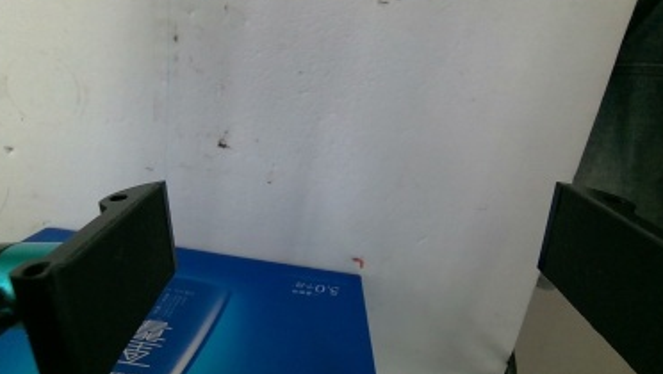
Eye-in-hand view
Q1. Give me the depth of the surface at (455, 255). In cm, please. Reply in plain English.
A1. The camera sees the surface at (455, 255) at a depth of 30.3 centimeters.

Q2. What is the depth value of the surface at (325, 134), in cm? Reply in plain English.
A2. The range from the camera to the surface at (325, 134) is 27.4 centimeters.

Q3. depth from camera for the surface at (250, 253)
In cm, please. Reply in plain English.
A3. Relative to the camera, the surface at (250, 253) sits at a depth of 29.9 centimeters.

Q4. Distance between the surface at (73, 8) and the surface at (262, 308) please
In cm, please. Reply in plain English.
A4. The surface at (73, 8) and the surface at (262, 308) are 23.0 centimeters apart.

